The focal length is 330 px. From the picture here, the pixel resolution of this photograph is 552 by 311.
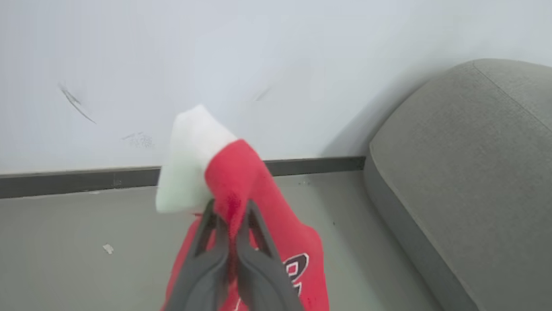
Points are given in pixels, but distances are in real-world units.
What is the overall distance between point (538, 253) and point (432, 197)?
0.149 meters

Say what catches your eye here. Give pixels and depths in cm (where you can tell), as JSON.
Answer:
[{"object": "red jersey", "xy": [248, 174]}, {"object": "grey sofa", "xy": [514, 198], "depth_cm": 44.4}, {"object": "pale wall", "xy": [211, 29], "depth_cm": 37.6}]

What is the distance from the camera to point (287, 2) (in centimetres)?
39.0

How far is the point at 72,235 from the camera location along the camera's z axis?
0.424 metres

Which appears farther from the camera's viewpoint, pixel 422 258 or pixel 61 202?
pixel 422 258

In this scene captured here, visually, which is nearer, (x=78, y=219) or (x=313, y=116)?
(x=78, y=219)

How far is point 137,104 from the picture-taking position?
410 mm

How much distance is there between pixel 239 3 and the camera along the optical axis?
1.203 feet

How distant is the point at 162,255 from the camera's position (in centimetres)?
45.7

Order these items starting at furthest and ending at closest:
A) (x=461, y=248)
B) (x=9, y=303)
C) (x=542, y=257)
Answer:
(x=461, y=248) → (x=542, y=257) → (x=9, y=303)

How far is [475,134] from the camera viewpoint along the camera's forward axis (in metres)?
0.487

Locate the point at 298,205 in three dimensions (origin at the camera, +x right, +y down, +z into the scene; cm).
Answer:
(4.2, 9.3, 61.3)

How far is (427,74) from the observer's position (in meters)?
0.604

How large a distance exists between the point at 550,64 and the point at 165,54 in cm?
80.6

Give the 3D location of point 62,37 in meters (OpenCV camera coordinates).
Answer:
(-0.217, -0.121, 0.311)

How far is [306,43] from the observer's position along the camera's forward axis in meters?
0.448

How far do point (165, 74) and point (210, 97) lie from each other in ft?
0.252

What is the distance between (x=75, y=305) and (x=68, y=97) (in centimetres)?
25.4
